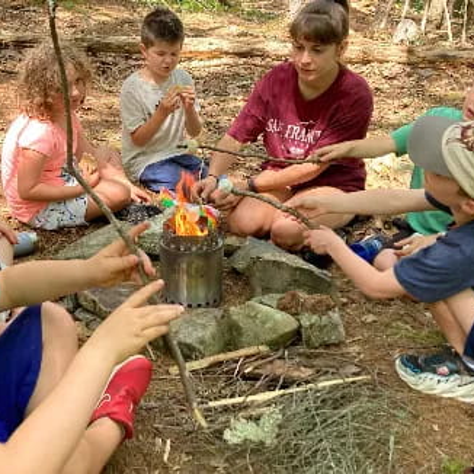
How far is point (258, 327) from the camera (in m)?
3.078
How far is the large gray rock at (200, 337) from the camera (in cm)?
307.0
